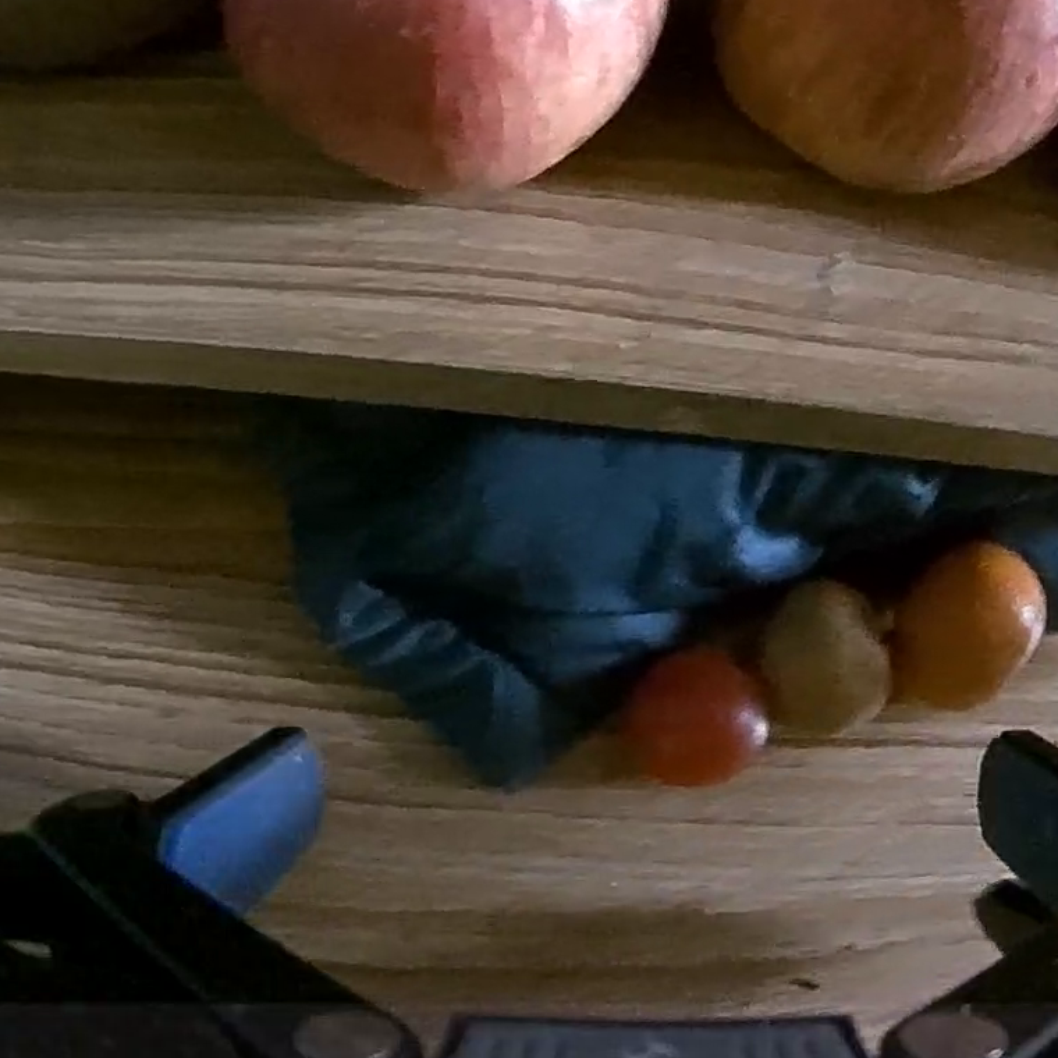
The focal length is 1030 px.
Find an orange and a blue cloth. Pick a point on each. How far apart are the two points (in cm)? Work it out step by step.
Orange: pixel (970, 625), depth ≈ 17.9 cm
Blue cloth: pixel (490, 568), depth ≈ 16.3 cm
Gap across the image ≈ 8.4 cm
Depth gap = 17.9 − 16.3 = 1.6 cm
Distance = √(gap across the image² + depth gap²) = √(8.4² + 1.6²) = 8.6 cm
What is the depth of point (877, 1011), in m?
0.166
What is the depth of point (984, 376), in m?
0.156
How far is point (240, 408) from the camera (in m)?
0.198
